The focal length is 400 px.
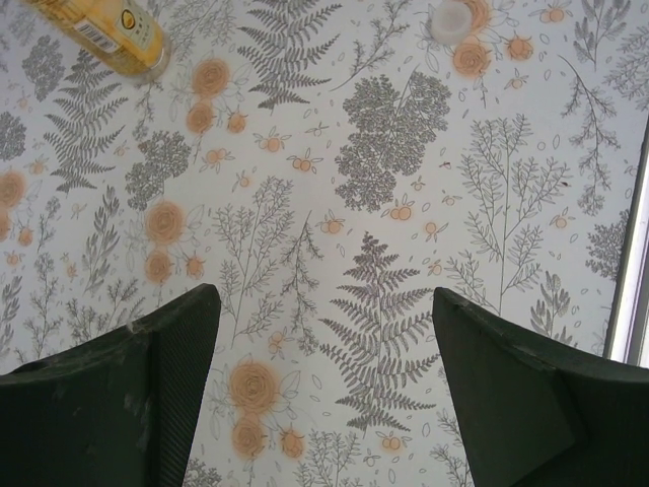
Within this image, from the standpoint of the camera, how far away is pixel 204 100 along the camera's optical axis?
0.382m

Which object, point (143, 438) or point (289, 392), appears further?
point (289, 392)

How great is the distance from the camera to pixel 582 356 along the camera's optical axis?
7.9 cm

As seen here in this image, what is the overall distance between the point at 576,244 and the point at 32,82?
0.557 metres

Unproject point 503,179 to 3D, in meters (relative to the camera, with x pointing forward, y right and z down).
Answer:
(0.315, 0.145, -0.052)

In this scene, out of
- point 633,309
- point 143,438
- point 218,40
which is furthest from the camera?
point 218,40

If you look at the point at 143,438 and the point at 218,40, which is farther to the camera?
the point at 218,40

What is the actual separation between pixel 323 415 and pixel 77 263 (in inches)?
11.10

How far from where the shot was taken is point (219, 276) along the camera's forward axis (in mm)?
358

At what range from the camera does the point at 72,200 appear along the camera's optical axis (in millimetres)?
403

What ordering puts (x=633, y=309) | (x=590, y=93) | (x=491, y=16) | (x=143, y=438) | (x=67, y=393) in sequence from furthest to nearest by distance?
(x=491, y=16) → (x=590, y=93) → (x=633, y=309) → (x=143, y=438) → (x=67, y=393)

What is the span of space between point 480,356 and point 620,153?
0.944 ft

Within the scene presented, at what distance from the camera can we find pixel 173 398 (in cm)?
10.5

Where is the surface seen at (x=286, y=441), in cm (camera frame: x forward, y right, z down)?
(32.9, -2.8, 16.4)

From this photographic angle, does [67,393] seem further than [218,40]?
No

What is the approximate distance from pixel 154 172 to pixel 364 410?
290mm

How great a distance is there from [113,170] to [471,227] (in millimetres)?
343

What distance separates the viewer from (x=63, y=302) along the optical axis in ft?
1.284

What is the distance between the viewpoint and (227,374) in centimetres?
34.6

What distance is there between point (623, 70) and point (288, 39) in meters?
0.278

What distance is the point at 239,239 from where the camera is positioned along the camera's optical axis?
358 millimetres

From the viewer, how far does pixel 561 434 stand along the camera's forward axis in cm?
6.9

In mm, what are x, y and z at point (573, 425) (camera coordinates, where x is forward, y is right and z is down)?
(66, 42, 30)
